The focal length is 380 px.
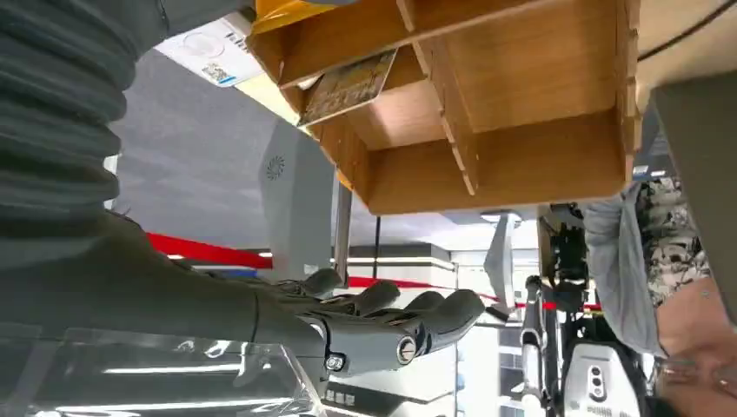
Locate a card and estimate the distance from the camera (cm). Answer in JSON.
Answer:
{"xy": [350, 84], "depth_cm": 20.3}

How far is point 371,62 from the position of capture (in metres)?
0.209

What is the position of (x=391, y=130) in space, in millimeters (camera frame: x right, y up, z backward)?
(19, 68, -316)

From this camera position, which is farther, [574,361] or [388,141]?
[574,361]

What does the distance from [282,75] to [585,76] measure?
0.633ft

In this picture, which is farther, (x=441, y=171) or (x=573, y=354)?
(x=573, y=354)

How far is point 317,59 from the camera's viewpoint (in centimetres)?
22.6

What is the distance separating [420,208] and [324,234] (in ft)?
3.588

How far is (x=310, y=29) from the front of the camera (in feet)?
0.787

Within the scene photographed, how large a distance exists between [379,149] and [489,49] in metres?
0.133

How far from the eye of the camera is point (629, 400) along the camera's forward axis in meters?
1.612

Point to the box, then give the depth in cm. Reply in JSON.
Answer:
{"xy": [487, 166], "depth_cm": 28.5}

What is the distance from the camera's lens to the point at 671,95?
333mm

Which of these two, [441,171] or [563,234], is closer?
[441,171]

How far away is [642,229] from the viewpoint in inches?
35.95

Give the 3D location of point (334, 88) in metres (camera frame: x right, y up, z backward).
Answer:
(-0.020, 0.069, -0.212)

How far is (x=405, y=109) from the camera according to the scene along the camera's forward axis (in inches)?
11.51

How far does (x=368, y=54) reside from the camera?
0.205 m

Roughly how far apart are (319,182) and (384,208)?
1083 millimetres
